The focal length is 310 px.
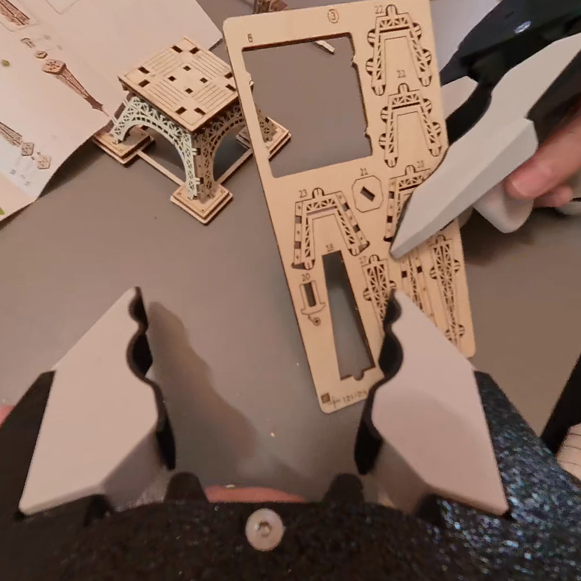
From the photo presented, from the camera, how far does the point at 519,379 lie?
0.568 feet

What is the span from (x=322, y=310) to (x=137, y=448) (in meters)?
0.10

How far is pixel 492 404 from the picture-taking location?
79 mm

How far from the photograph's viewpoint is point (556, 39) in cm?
14.7

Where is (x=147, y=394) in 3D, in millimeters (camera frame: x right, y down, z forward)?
(-37, 27, 74)

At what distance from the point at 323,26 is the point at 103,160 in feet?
0.43

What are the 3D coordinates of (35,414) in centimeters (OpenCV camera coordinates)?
(-6.0, 3.0, 6.6)

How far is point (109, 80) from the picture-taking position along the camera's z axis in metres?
0.18

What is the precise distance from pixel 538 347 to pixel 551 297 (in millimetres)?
35

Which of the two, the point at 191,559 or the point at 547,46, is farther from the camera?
the point at 547,46

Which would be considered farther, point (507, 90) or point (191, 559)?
point (507, 90)

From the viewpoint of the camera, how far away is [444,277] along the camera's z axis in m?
0.16

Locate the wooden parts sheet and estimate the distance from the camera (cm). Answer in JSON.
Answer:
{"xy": [313, 203], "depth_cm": 13.8}

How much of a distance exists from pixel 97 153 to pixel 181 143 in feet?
0.19

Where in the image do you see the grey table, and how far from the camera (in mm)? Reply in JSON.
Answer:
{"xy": [97, 287], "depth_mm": 151}

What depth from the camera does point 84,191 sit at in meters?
0.17

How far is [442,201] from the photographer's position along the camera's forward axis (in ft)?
0.46

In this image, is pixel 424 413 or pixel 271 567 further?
pixel 424 413

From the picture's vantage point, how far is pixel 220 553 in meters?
0.04
